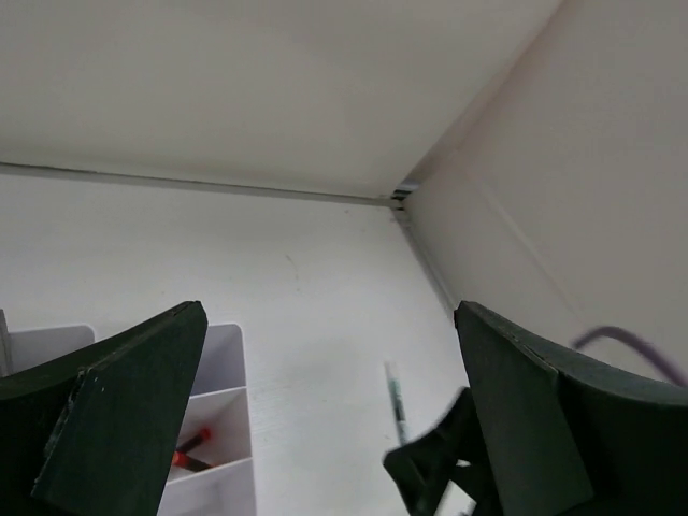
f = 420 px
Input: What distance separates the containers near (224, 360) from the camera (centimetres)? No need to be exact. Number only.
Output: 36
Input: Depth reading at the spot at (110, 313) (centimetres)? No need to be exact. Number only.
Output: 43
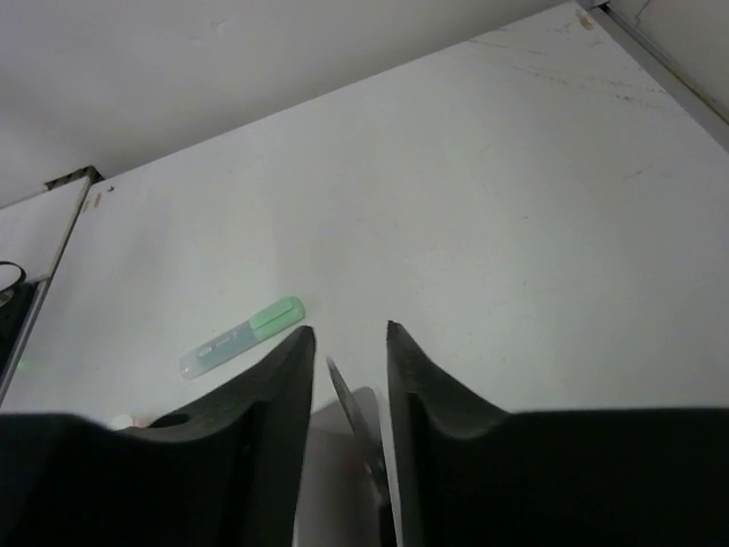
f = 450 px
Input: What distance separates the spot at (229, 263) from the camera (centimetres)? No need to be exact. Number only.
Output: 46
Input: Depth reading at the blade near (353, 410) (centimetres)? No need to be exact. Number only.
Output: 32
